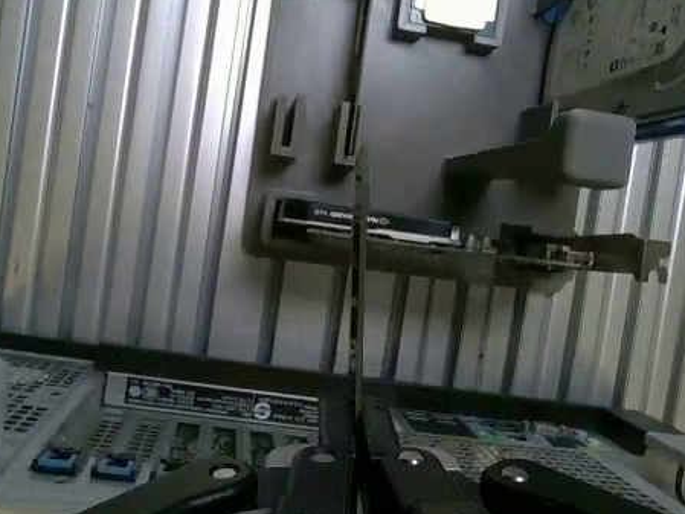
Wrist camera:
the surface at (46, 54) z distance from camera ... 33.2 cm
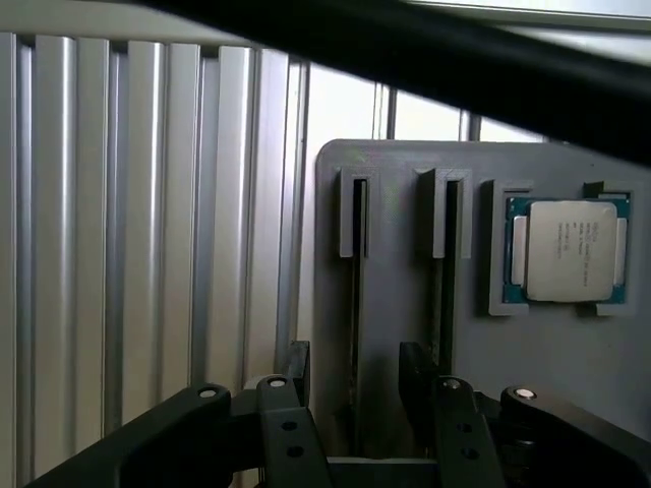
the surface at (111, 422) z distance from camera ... 18.7 cm
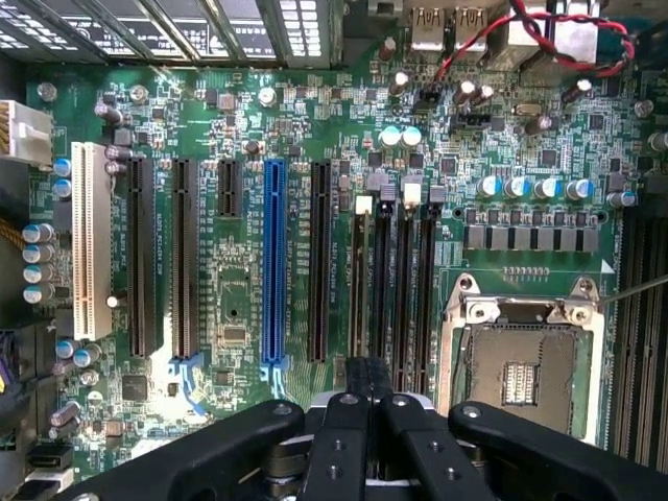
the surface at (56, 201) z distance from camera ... 18.7 cm
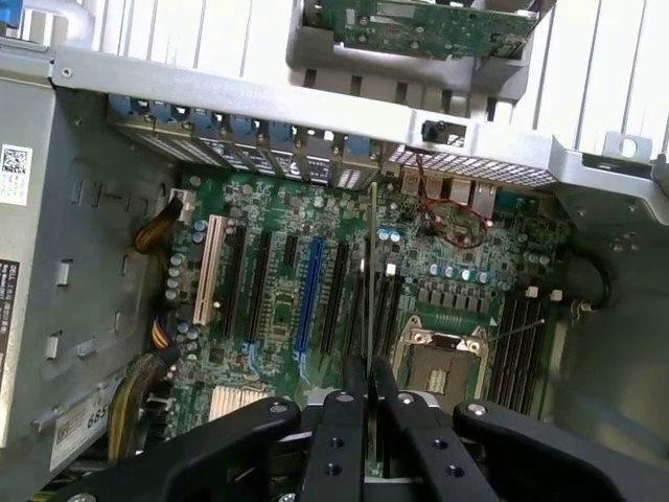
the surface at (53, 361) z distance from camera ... 21.5 cm
